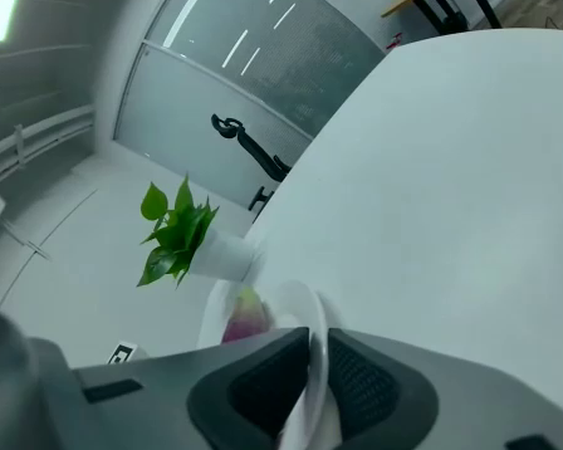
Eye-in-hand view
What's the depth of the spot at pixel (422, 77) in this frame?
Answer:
about 0.137 meters
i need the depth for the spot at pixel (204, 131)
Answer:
about 1.864 meters
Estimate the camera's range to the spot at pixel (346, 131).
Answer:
about 0.241 meters
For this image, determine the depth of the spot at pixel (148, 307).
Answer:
about 1.299 meters
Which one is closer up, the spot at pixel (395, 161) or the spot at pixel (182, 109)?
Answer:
the spot at pixel (395, 161)
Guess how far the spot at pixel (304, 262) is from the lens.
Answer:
about 0.182 meters
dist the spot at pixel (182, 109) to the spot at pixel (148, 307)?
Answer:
about 1.799 meters
